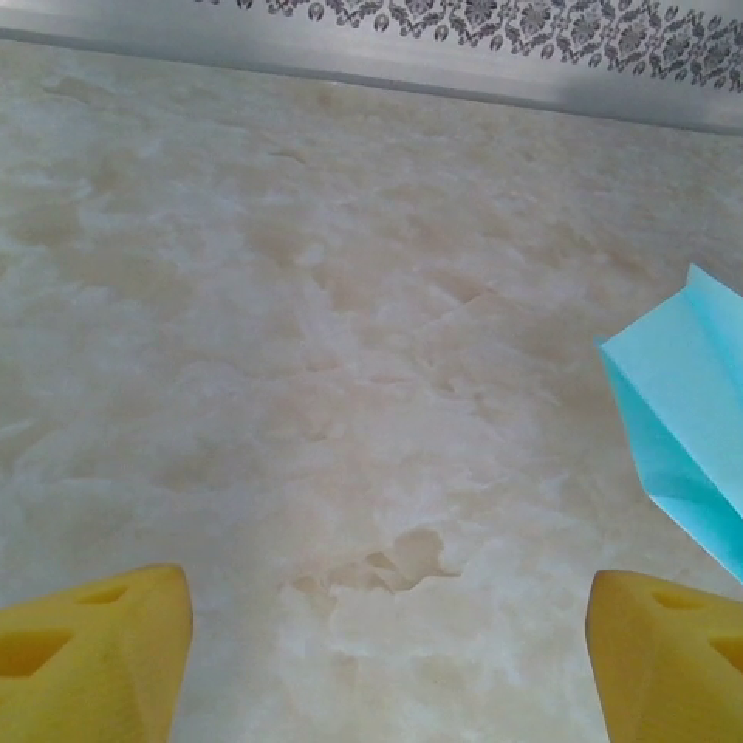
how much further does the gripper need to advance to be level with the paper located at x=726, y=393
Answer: approximately 15.8 cm
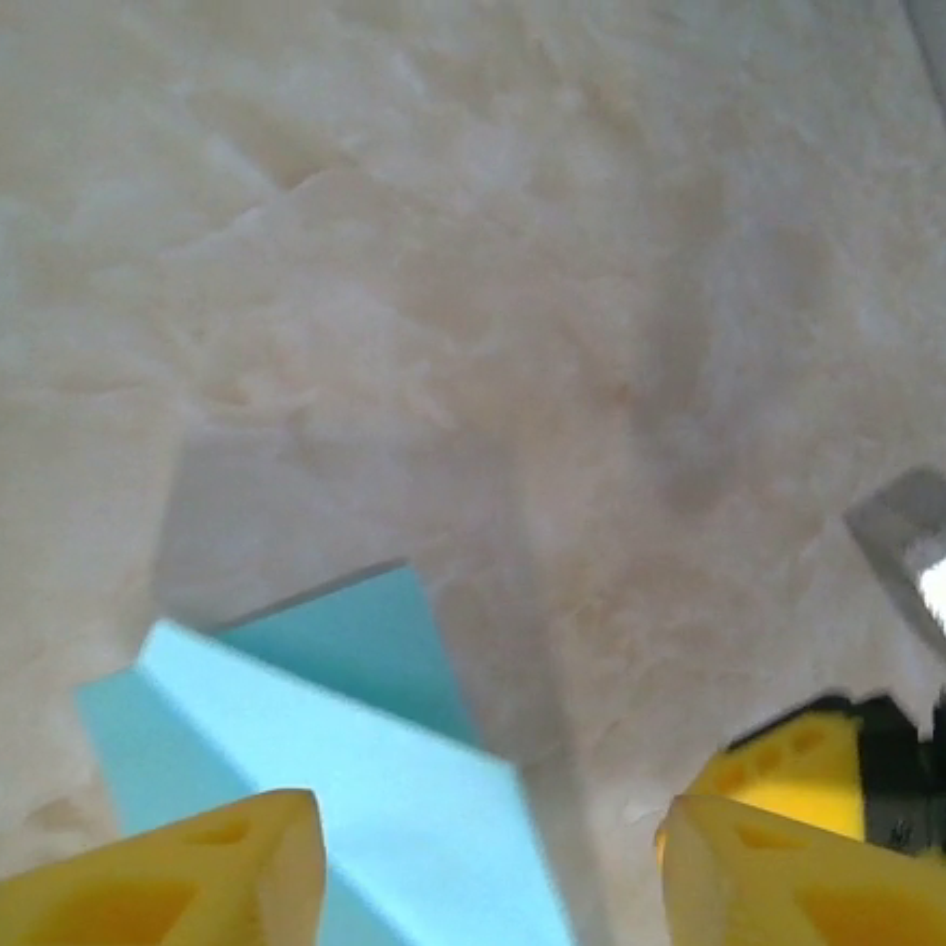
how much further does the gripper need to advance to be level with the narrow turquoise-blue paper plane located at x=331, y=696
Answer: approximately 11.8 cm
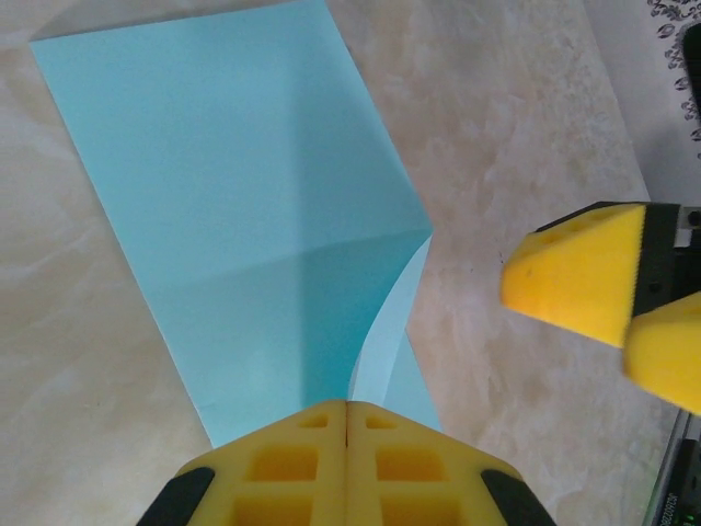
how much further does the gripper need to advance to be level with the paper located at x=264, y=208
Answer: approximately 8.2 cm
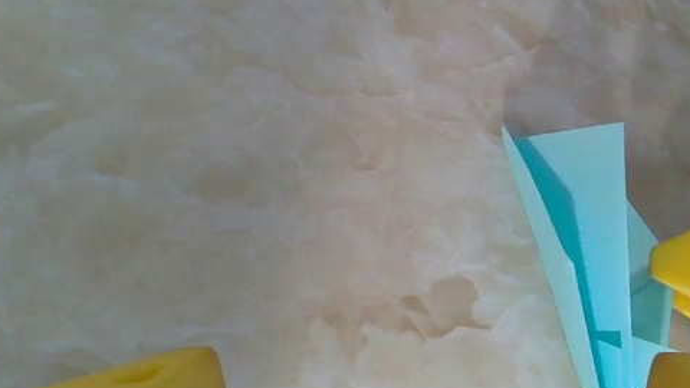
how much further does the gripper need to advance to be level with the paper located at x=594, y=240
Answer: approximately 15.6 cm
